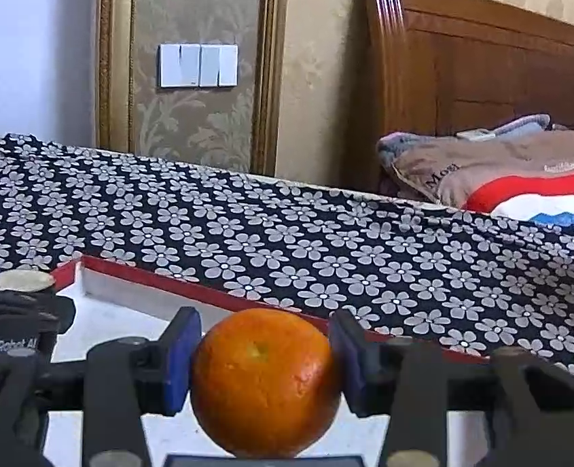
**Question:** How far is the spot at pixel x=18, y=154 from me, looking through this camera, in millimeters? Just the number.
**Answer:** 650

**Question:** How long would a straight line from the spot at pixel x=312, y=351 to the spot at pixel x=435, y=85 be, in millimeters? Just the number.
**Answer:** 1283

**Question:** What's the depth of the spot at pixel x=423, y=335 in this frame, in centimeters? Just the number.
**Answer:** 37.8

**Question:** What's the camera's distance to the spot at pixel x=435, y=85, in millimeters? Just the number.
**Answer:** 1262

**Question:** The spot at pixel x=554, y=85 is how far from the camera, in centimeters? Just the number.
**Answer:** 153.7

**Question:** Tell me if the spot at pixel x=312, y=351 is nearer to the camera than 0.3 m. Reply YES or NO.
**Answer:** YES

